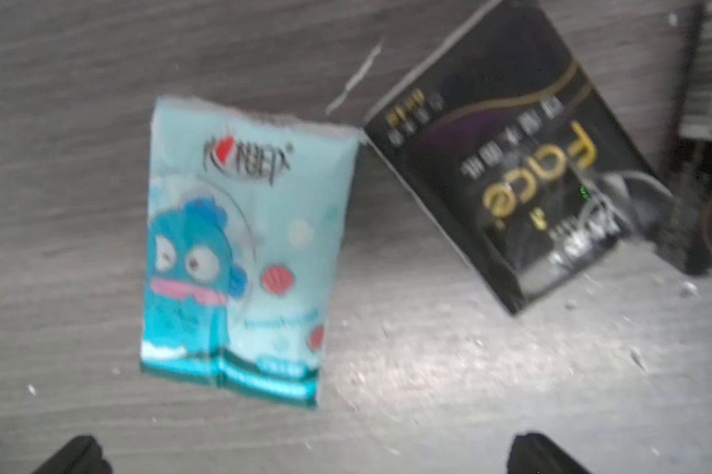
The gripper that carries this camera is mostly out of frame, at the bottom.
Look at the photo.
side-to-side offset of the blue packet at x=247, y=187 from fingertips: Left by 1.2 cm
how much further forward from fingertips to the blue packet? 3.3 cm
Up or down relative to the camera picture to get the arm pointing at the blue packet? Up
